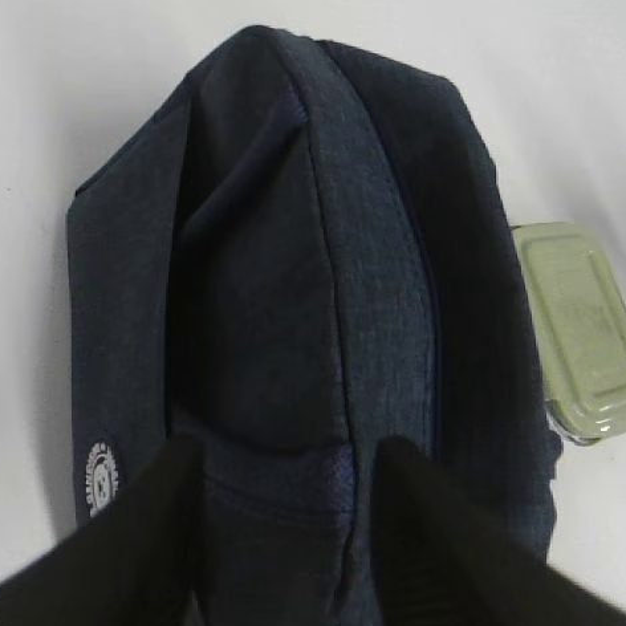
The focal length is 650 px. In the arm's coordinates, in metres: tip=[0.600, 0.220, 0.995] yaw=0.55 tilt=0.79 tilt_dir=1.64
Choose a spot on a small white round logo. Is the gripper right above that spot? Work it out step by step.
Small white round logo: at (98, 475)
Where the gripper would land: (84, 494)
Gap right in the picture ≈ -0.007 m (measured parallel to the ground, though from here the point appears right of the landing spot)
Gap up in the picture ≈ 0.006 m
Picture right, in the arm's axes = (cos(yaw), sin(yaw)) = (cos(0.55), sin(0.55)) = (0.853, 0.523)
Picture up, in the arm's axes = (-sin(yaw), cos(yaw)) = (-0.523, 0.853)
Move = gap right × picture right + gap up × picture up = -0.007 × (0.853, 0.523) + 0.006 × (-0.523, 0.853) = (-0.009, 0.001) m
Target = tip + move = (0.600, 0.220) + (-0.009, 0.001) = (0.591, 0.221) m
Length of the move = √((-0.009)² + 0.001²) = 0.009 m
Lined up (within 0.02 m)? 0.009 < 0.02, so yes
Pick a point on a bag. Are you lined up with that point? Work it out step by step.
Bag: at (357, 261)
Where the gripper would land: (84, 494)
Gap right in the picture ≈ 0.032 m
Gap up in the picture ≈ 0.059 m
Picture right, in the arm's axes = (cos(yaw), sin(yaw)) = (cos(0.55), sin(0.55)) = (0.853, 0.523)
Picture up, in the arm's axes = (-sin(yaw), cos(yaw)) = (-0.523, 0.853)
Move = gap right × picture right + gap up × picture up = 0.032 × (0.853, 0.523) + 0.059 × (-0.523, 0.853) = (-0.004, 0.067) m
Target = tip + move = (0.600, 0.220) + (-0.004, 0.067) = (0.596, 0.287) m
Length of the move = √((-0.004)² + 0.067²) = 0.067 m
Lined up (within 0.02 m)? 0.067 ≥ 0.02, so no
